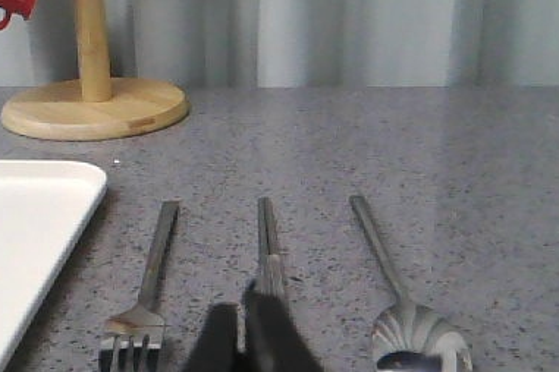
please estimate depth for the fork at x=131, y=341
A) 13.1 cm
B) 26.9 cm
B)

how much left or right till im lined up with the fork at x=131, y=341
A) right by 4.2 cm
B) left by 4.2 cm
B)

how far do I still have to push forward to be even with the slim utensil handle at x=170, y=208
A) 83.5 cm
B) 48.3 cm
C) 16.2 cm
D) 28.0 cm
D)

